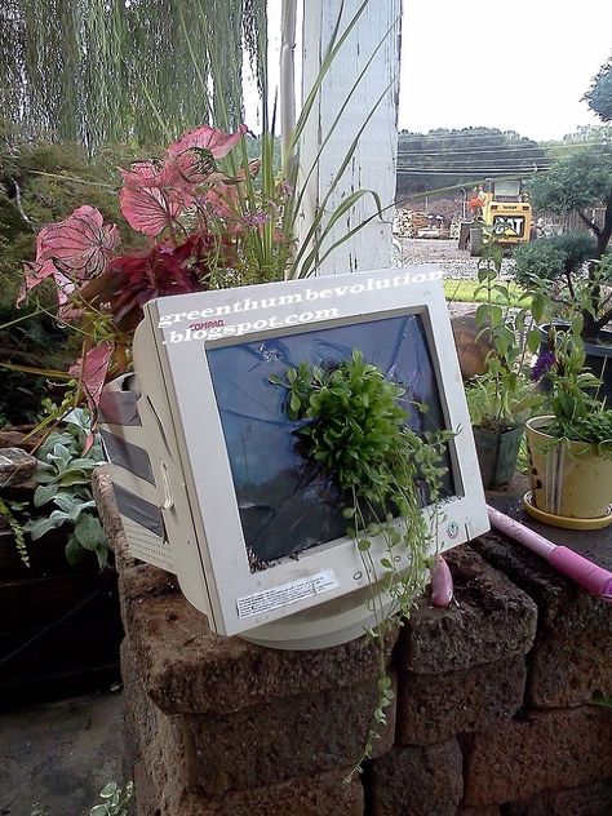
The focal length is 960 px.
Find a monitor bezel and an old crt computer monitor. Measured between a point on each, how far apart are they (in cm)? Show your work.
Monitor bezel: at (217, 461), depth ~ 103.1 cm
Old crt computer monitor: at (252, 460), depth ~ 107.2 cm
Offset in the image plane ~ 3.5 cm
Depth offset = 107.2 - 103.1 = 4.1 cm
Straight-line distance = sqrt(offset in the image plane**2 + depth offset**2) = sqrt(3.5**2 + 4.1**2) = 5.4 cm
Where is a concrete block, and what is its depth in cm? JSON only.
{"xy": [469, 621], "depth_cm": 127.7}
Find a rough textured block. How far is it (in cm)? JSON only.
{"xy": [222, 660], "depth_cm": 117.7}
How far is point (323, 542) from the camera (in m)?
1.10
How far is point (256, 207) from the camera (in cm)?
126.6
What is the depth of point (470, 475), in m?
1.21
